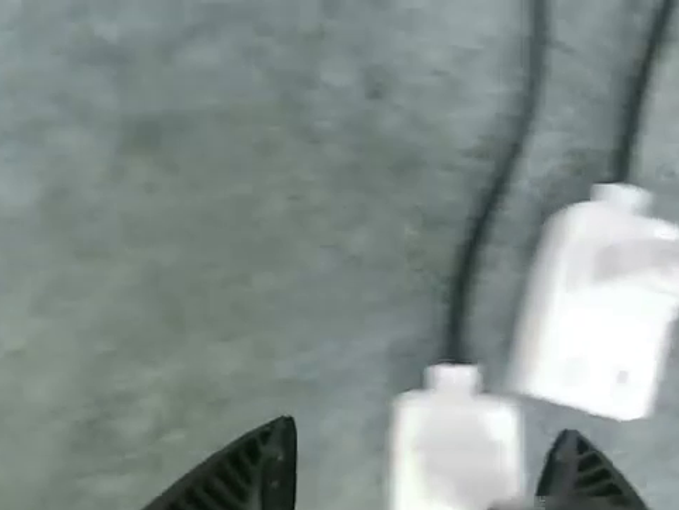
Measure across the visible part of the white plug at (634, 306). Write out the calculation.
Real span ~ 5.0 cm
Opposite edges: (600, 414), (661, 222)
Apparent span = sqrt((661 - 600)**2 + (414 - 222)**2) = 201 px
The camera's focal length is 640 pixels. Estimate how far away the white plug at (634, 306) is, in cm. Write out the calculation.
Depth = focal length * real span / apparent span = 640 * 5.0 / 201 = 15.9 cm
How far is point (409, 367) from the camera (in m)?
0.172
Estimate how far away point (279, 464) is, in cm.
11.4
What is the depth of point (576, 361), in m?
0.159
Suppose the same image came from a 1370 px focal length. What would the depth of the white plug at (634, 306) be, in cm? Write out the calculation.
Depth = focal length * real span / apparent span = 1370 * 5.0 / 201 = 34.1 cm
